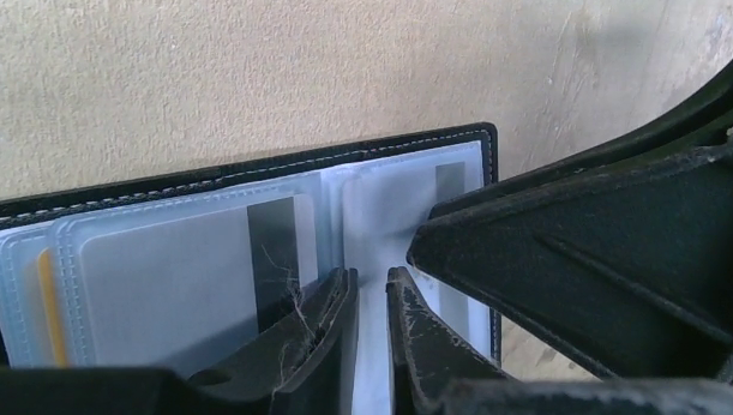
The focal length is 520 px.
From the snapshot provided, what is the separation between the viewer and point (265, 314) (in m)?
0.139

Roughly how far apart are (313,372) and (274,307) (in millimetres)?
67

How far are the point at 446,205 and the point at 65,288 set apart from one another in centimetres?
10.2

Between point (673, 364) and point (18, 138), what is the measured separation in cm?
15.4

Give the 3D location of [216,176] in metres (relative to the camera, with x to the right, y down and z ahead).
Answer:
(-0.036, -0.008, 0.128)

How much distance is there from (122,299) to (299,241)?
44 mm

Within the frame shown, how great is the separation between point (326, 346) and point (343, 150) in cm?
7.2

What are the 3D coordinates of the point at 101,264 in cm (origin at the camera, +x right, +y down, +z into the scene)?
(-5.7, 1.2, 11.5)

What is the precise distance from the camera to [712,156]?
0.105 metres

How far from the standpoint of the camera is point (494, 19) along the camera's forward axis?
0.570ft

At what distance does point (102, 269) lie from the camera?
0.115 metres

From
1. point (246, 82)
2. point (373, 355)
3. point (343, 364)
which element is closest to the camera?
point (343, 364)

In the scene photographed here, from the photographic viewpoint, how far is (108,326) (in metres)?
0.118

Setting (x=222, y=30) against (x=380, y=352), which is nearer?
(x=222, y=30)

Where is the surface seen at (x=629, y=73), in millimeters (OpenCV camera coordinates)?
(123, -62, 230)

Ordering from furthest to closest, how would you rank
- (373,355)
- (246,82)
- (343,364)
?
(373,355), (246,82), (343,364)

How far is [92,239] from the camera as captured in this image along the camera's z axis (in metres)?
0.113

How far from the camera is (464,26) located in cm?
16.7

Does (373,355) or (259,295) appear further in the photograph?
(373,355)

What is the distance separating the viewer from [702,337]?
0.116 meters

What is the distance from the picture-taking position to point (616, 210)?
0.120 meters

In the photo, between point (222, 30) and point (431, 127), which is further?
point (431, 127)

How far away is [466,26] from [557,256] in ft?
0.273
